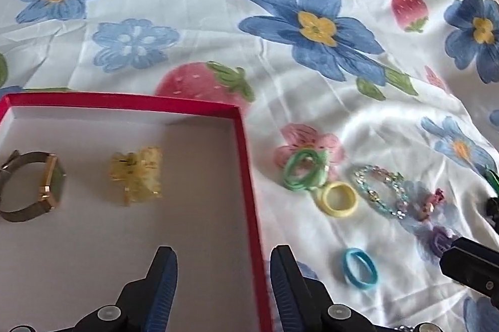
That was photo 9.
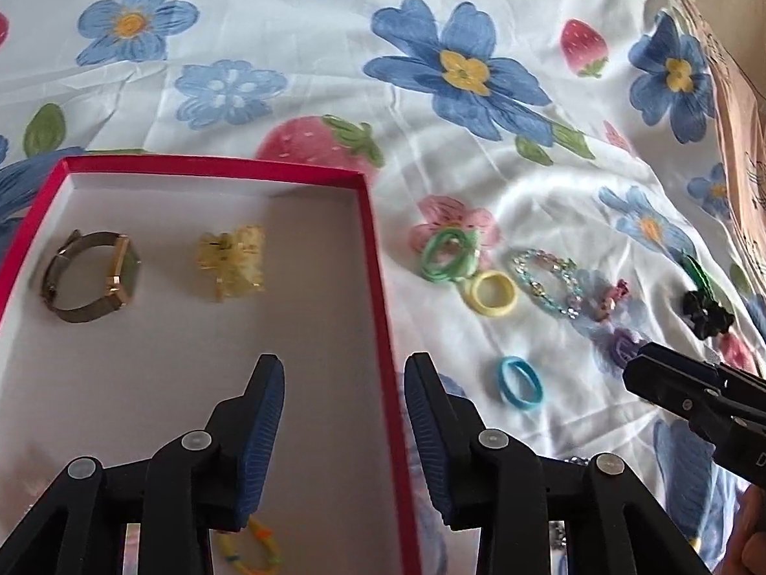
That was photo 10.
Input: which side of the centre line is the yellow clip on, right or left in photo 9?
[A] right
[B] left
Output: B
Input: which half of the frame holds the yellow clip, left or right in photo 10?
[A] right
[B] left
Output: B
